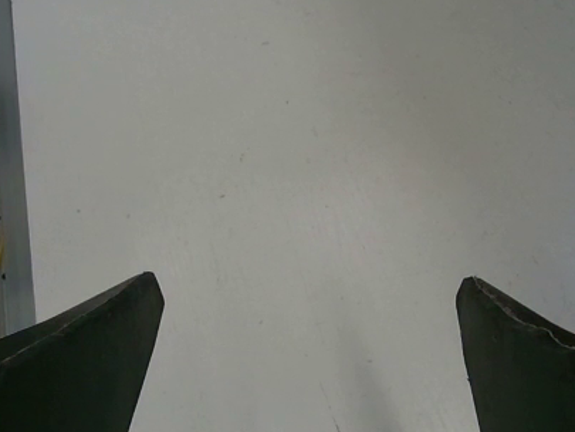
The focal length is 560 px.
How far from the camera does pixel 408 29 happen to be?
0.43m

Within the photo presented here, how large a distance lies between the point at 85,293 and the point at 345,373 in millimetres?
174

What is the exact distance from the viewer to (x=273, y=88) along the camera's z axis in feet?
1.39

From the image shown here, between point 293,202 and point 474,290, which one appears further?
point 293,202

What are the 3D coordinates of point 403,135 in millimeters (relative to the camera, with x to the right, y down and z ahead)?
(80, -55, 379)

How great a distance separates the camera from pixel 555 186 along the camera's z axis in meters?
0.34

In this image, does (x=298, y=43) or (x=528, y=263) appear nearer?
(x=528, y=263)

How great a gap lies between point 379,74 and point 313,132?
70mm

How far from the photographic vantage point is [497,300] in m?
0.12

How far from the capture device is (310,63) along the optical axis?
1.410ft

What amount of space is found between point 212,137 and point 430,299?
0.643 feet

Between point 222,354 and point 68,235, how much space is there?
0.474 feet

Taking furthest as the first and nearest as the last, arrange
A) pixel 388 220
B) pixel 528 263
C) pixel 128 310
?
1. pixel 388 220
2. pixel 528 263
3. pixel 128 310

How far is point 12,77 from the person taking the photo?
488 mm

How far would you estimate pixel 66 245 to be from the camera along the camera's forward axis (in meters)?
0.38

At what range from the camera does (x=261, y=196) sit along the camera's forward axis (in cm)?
37.5

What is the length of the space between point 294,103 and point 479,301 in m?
0.31

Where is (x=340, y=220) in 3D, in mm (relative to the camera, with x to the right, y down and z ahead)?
(34, 3, 354)

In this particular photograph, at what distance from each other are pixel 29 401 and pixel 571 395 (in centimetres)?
8.3

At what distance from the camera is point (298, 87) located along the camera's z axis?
41.9 centimetres

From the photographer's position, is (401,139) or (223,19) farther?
(223,19)

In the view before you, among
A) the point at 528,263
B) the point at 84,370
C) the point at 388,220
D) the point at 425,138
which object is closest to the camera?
the point at 84,370

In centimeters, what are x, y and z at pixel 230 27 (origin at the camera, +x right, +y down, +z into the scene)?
(-4.6, -15.5, 46.7)
